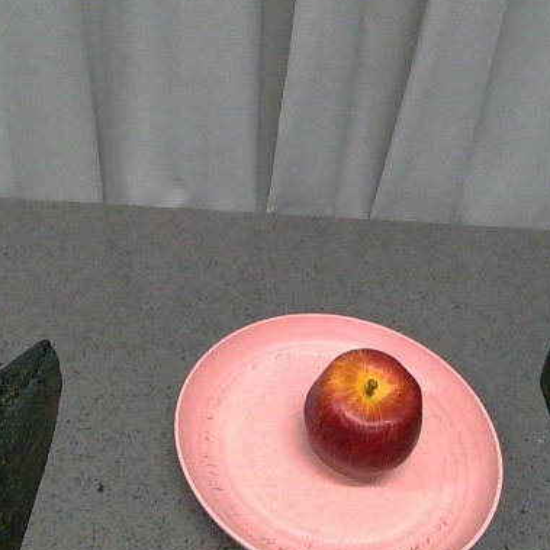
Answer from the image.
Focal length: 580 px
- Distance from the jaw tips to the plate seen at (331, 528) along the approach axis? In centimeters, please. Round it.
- 15 cm
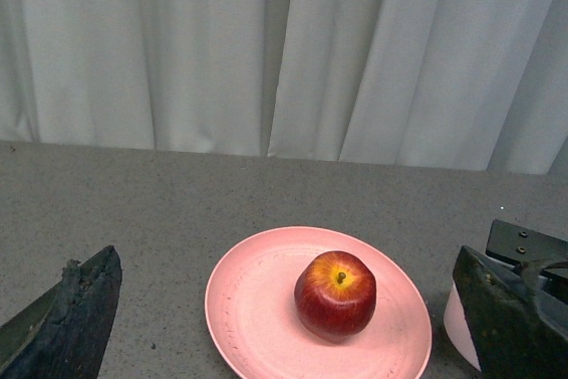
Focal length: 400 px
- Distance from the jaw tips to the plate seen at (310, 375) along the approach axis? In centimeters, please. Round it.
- 15 cm
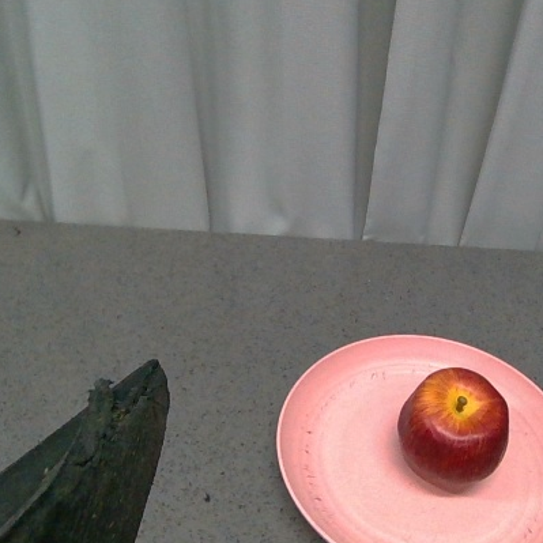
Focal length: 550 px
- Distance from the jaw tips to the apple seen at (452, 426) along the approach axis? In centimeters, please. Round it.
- 19 cm
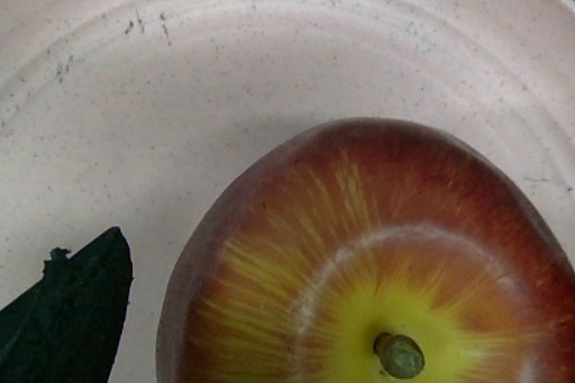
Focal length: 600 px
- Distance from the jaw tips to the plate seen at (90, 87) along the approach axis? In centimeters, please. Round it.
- 7 cm
